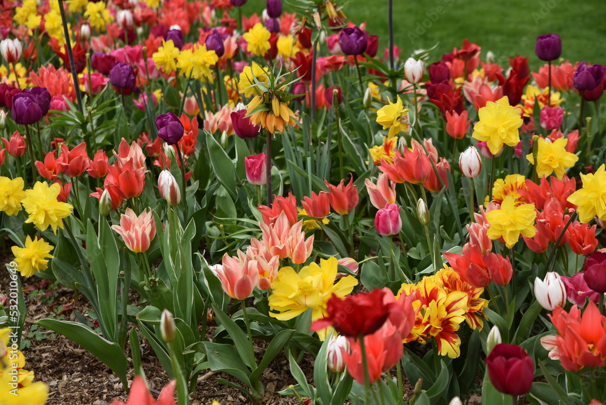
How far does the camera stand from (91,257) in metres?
1.86

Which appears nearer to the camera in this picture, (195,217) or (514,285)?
(514,285)

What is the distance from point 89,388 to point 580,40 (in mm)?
6636

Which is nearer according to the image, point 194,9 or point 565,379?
point 565,379

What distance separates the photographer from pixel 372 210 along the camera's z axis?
9.02 feet

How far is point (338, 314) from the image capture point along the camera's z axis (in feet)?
3.07

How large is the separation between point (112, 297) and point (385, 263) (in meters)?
0.97

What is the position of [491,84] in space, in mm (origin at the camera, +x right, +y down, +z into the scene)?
(1289, -805, 4000)

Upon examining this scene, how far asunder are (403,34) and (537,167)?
5.15 meters

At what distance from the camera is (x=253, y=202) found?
2424 mm

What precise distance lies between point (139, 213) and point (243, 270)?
3.03 ft

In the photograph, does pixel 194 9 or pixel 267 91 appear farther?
pixel 194 9

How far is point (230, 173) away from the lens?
8.41ft

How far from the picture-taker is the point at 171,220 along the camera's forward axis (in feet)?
6.12

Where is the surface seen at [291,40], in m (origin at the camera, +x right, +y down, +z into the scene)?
(-0.08, -1.10, 3.98)

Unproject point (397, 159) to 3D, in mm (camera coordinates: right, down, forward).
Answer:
(311, -142, 1922)

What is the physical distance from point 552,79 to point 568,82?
4.8 inches

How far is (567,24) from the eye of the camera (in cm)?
724

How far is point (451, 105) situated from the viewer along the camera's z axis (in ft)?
8.20

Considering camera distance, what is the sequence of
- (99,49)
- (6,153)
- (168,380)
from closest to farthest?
(168,380) → (6,153) → (99,49)

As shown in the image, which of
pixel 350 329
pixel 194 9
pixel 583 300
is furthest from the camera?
pixel 194 9

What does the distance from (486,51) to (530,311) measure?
5276 mm

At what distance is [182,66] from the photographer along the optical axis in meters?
3.03
